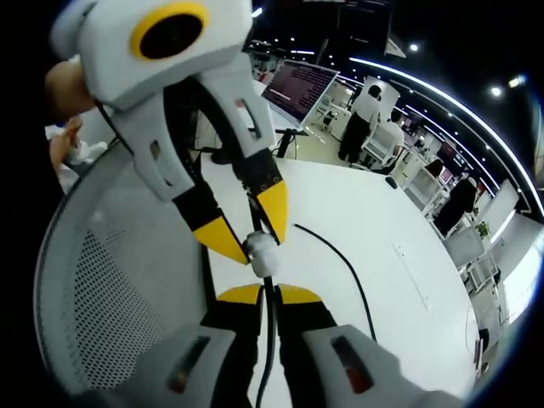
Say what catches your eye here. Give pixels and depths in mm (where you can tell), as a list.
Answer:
- gland (258, 248): 117 mm
- black cable (270, 326)

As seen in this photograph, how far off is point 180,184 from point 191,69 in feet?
0.201

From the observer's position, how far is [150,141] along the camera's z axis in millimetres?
74

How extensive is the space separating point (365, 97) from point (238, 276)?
3.337 metres

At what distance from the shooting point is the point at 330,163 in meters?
2.979

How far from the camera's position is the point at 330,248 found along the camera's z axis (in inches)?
16.52

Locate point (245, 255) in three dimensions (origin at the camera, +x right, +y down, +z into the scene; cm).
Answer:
(-1.9, 3.4, 11.9)

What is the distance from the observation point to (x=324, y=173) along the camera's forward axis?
703 millimetres

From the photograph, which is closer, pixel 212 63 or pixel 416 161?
pixel 212 63

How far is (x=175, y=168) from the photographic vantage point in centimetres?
8.4

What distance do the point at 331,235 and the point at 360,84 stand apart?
6.220 meters

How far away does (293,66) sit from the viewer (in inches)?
22.96

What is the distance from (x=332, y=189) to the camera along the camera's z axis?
2.068 ft

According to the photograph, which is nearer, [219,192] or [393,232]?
[219,192]

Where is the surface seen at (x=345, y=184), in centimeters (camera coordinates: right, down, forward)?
(30.5, -9.0, 70.1)

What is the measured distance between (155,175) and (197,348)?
84 millimetres

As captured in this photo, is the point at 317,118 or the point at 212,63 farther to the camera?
the point at 317,118

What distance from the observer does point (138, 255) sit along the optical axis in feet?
0.829
